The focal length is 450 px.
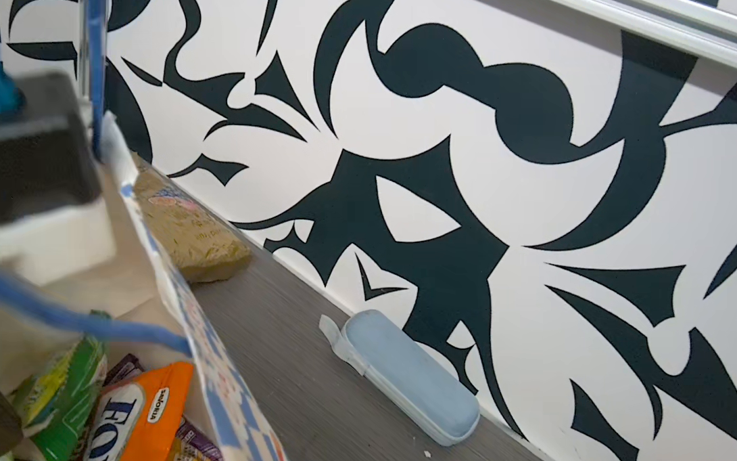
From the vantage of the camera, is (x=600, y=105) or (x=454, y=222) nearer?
(x=600, y=105)

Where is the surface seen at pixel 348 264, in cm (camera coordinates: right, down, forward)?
(-3.5, 4.8, 66.3)

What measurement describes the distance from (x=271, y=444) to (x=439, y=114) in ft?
1.624

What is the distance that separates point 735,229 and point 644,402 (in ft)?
0.616

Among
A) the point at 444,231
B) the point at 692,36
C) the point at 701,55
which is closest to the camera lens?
the point at 692,36

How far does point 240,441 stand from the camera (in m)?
0.090

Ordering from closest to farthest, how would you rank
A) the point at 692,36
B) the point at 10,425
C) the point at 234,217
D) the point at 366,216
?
the point at 10,425
the point at 692,36
the point at 366,216
the point at 234,217

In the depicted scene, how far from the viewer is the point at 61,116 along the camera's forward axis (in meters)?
0.099

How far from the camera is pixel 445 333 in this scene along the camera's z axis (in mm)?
622

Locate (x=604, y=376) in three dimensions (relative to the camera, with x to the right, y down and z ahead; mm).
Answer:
(253, 154, 554)

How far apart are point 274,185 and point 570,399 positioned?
466mm

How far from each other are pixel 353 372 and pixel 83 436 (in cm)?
35.8

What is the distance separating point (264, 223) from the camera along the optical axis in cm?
71.3

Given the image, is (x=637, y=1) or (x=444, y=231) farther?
(x=444, y=231)

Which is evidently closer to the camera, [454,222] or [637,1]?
[637,1]

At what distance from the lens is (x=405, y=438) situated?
1.622 feet

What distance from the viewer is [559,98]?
0.501m

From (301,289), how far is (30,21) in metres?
0.557

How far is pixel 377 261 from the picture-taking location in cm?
64.1

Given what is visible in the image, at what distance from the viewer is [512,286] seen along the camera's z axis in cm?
57.1

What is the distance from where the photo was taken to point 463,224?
1.892ft

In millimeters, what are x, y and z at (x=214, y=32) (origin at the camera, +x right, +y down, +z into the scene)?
(-232, -271, 657)

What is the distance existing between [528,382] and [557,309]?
9.7 centimetres
